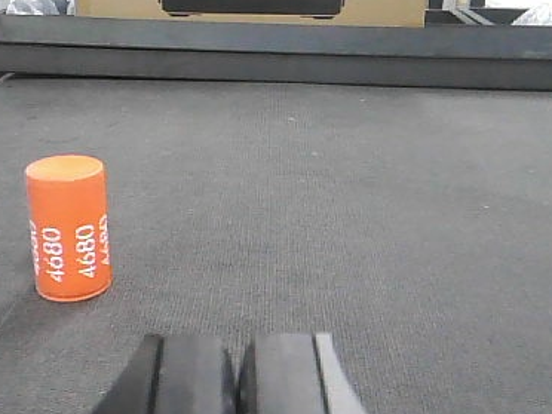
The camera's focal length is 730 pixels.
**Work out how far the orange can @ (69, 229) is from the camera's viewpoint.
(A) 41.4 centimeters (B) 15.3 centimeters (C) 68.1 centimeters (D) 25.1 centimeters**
(A)

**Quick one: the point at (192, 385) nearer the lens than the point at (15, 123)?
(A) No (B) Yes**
(B)

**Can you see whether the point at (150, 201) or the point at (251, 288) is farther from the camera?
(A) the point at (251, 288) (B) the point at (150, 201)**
(B)

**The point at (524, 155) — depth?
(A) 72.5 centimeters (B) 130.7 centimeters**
(A)

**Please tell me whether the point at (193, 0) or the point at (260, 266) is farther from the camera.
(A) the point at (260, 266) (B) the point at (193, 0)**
(B)

